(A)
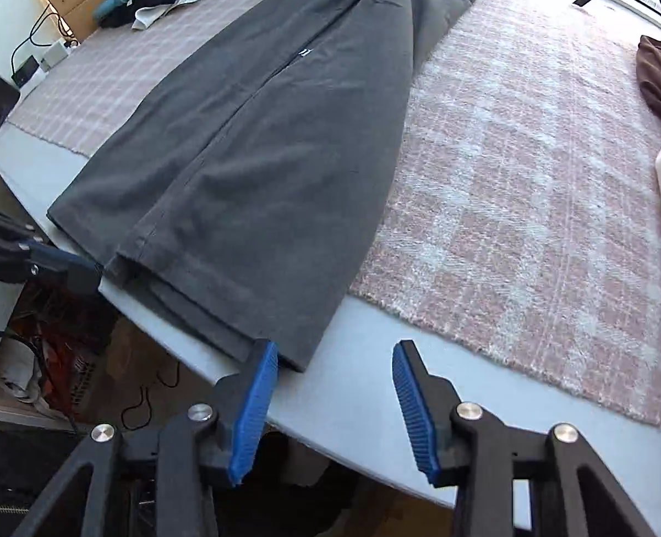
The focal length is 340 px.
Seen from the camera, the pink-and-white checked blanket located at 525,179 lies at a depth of 17 cm.
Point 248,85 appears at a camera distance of 23 cm.
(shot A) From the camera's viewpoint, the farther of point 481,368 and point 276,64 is point 276,64.
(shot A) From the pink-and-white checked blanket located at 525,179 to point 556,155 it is 4 cm.
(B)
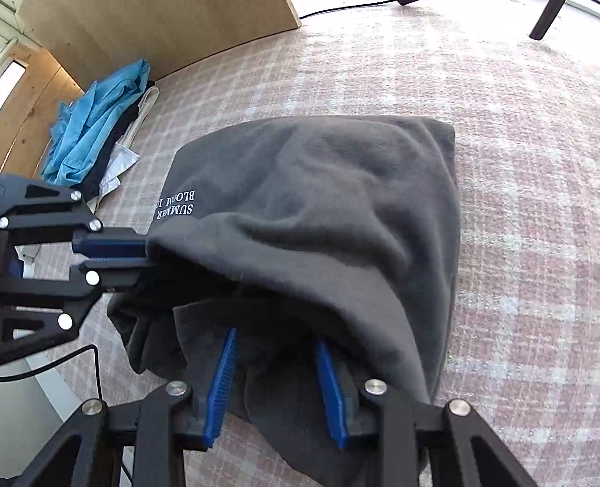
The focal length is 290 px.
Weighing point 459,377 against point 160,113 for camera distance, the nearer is point 459,377.
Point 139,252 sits 11 cm from the camera.
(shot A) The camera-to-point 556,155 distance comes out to 18 cm.
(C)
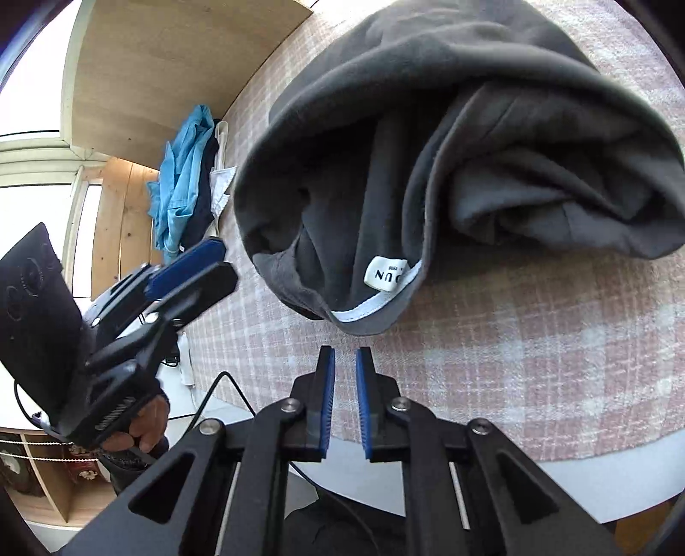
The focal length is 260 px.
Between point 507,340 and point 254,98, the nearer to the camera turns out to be point 507,340.
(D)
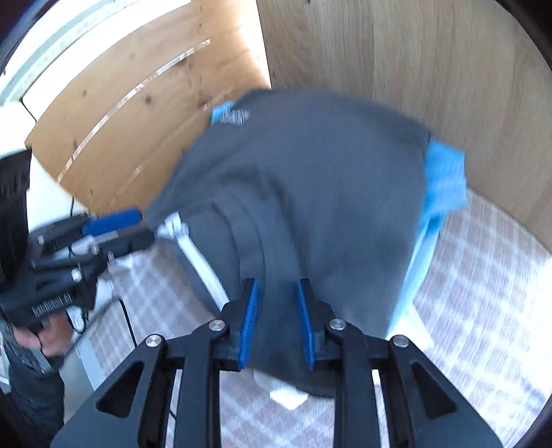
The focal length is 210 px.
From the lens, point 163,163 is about 29 cm away.
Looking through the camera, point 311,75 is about 27 cm away.
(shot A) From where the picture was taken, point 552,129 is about 19 cm away.
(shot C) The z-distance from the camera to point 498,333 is 12 cm.
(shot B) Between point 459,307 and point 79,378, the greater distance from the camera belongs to point 79,378.
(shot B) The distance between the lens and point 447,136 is 18 cm.
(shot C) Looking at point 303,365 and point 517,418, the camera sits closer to point 517,418.
